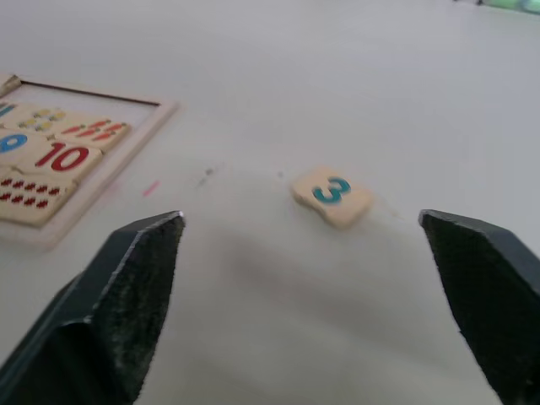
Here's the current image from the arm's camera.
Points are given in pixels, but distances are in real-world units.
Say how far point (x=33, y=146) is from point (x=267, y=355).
My estimate is 6.9 in.
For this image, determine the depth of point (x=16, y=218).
Somewhere near 5.8 in.
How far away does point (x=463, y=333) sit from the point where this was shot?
It's 3.1 in away.
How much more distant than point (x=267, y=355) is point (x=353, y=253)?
The gap is 1.3 in.
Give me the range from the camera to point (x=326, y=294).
Maybe 5.0 in.
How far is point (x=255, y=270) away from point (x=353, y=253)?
I get 1.7 in.
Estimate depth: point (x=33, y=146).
Close to 7.3 in.
